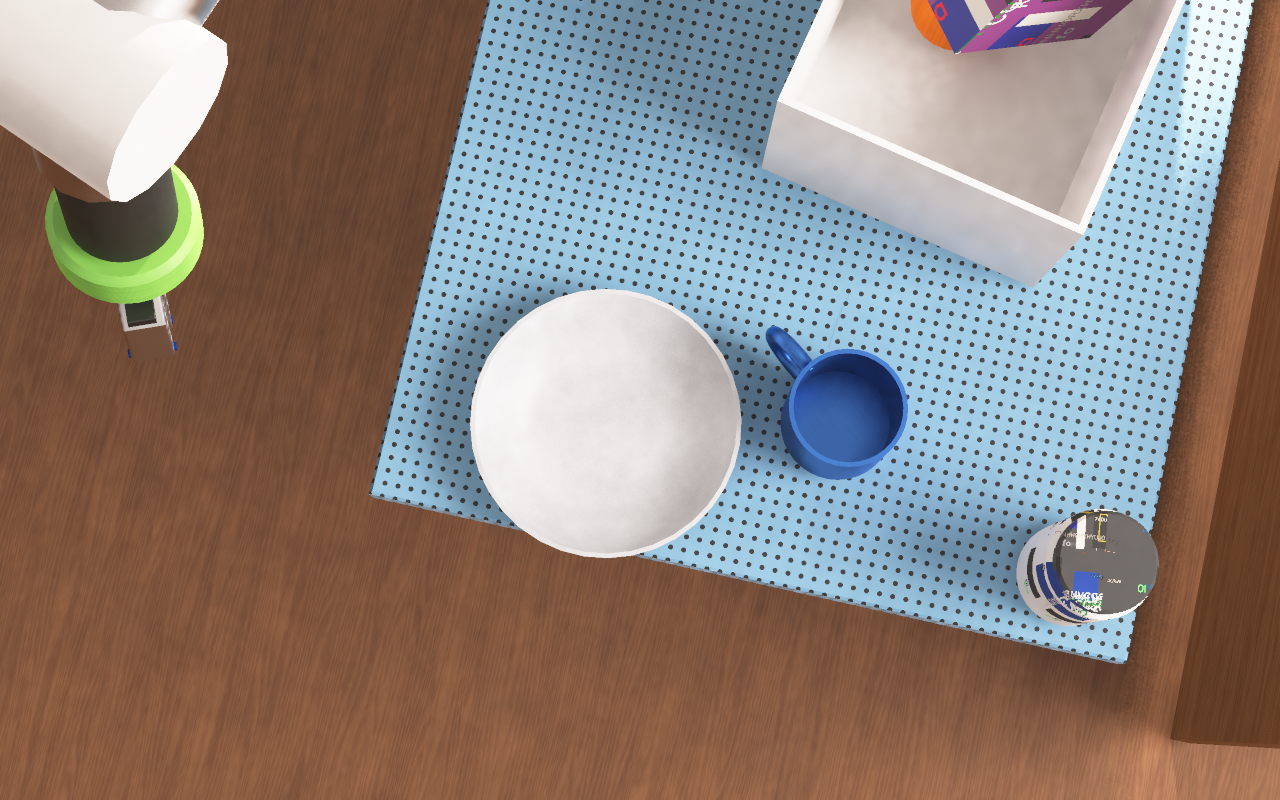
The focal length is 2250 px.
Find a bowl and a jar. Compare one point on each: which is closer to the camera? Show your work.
Bowl: pixel (605, 423), depth ≈ 149.9 cm
Jar: pixel (1088, 568), depth ≈ 135.8 cm
Compare the depths: 135.8 < 149.9
Closer: jar
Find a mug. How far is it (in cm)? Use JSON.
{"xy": [838, 408], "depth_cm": 150.1}
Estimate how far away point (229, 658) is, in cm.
228.9
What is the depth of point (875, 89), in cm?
153.2
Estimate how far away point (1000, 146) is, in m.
1.527
